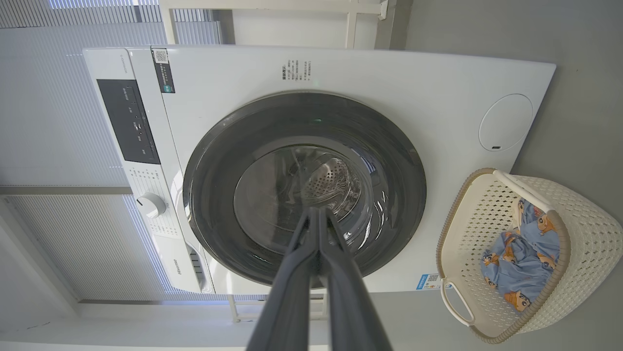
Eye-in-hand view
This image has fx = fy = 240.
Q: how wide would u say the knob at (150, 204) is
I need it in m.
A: That'd be about 0.052 m.
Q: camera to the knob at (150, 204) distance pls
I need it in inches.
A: 18.7 in or so.
